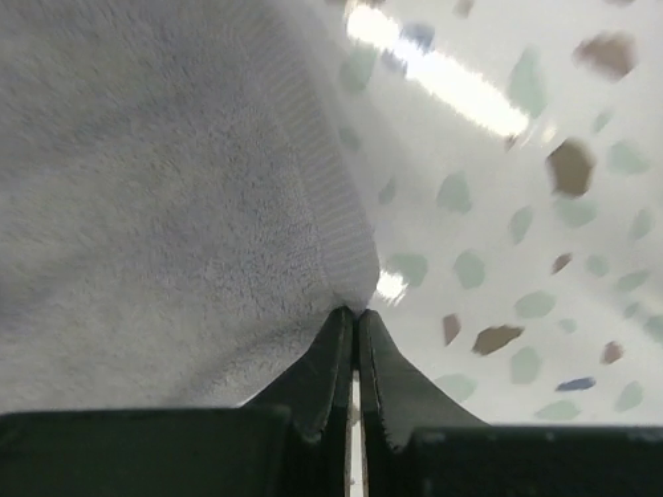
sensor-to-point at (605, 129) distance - 17 cm
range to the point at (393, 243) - 18 cm
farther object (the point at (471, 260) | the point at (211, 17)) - the point at (471, 260)
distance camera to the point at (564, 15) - 16 cm
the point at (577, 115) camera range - 17 cm
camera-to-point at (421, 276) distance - 19 cm
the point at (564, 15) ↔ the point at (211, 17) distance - 11 cm
